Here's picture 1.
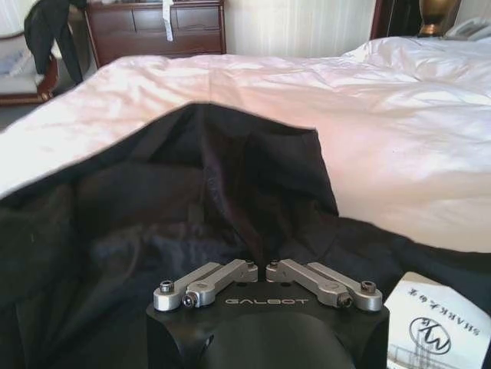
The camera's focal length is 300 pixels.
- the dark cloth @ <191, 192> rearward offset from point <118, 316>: 8.9 centimetres.
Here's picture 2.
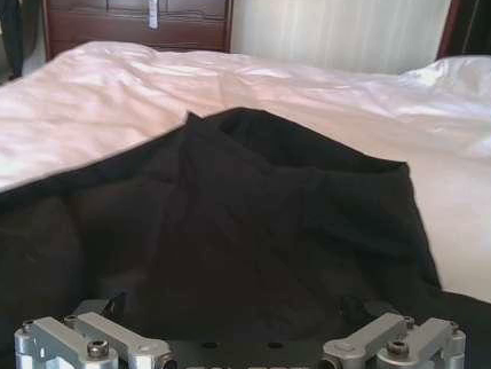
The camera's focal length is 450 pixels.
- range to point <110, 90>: 83.8 centimetres.
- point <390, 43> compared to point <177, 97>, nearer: Point <177, 97>.
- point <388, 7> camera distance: 333.5 centimetres.
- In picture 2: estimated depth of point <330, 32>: 336.6 centimetres.
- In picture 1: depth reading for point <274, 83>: 87.1 centimetres.
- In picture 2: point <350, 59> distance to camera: 345.1 centimetres.
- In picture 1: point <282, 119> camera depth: 58.3 centimetres.
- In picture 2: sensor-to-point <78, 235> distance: 25.1 centimetres.
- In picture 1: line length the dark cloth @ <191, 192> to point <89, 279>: 11.6 centimetres.
